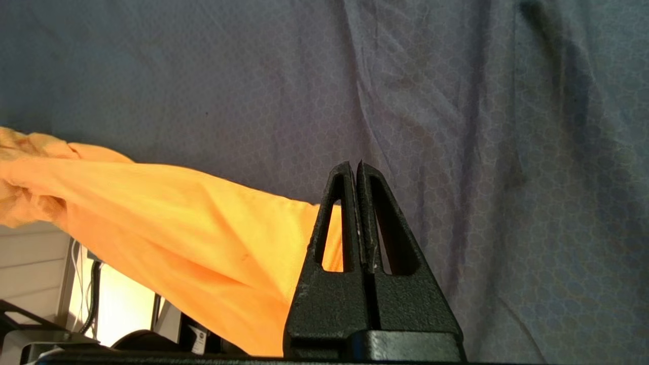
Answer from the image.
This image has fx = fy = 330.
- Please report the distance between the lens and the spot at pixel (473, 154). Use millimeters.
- 186 mm
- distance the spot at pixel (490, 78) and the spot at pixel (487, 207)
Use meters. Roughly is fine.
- 0.07 m
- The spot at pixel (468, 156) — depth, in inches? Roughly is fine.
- 8 in
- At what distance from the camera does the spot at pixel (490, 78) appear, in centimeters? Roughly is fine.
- 18 cm
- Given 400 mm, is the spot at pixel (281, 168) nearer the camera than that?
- yes
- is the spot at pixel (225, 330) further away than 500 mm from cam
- no
